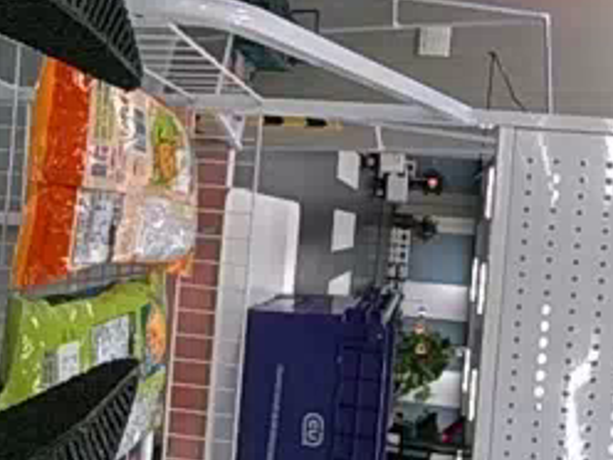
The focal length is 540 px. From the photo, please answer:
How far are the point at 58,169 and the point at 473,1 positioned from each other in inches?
86.49

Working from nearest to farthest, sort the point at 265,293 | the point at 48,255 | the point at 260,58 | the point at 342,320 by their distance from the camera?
the point at 48,255, the point at 342,320, the point at 265,293, the point at 260,58

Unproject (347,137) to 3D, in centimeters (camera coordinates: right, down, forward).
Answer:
(19.8, -44.1, 253.0)

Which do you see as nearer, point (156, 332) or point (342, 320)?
point (156, 332)

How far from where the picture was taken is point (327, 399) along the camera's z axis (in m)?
1.198

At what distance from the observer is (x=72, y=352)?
40.1 centimetres

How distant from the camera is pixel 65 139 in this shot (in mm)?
371

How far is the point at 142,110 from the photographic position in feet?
1.397

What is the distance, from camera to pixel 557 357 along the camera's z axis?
1.698ft

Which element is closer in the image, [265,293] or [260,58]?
[265,293]

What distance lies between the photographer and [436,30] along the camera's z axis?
2.111m

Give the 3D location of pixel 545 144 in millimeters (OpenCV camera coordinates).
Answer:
(242, -87, 521)

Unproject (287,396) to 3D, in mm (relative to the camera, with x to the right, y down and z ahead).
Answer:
(-39, 377, 1224)

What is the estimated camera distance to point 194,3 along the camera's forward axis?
0.325m

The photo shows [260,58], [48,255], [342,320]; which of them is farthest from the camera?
[260,58]

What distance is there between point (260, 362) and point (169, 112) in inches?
33.99

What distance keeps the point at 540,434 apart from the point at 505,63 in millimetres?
1846

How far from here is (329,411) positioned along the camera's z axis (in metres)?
1.201

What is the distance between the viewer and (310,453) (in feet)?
4.020

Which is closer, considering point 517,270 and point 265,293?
point 517,270

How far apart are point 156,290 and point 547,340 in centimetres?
38.6

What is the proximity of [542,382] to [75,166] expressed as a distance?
46.2 cm

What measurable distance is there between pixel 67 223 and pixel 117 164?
0.054 meters
